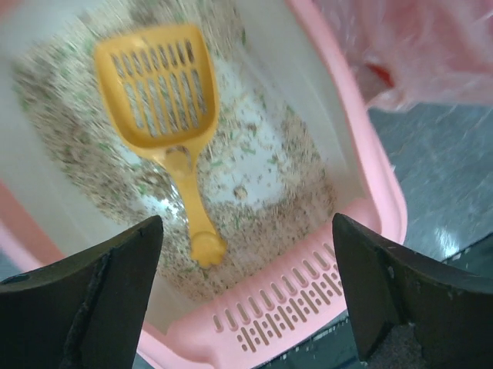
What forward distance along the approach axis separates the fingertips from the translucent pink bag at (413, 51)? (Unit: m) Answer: 0.080 m
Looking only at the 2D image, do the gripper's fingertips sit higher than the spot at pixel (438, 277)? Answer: yes
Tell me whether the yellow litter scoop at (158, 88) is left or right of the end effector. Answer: left
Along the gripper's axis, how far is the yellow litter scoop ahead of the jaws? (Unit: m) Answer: 0.185 m
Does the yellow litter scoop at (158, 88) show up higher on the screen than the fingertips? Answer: yes
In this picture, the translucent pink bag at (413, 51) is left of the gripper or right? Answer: right
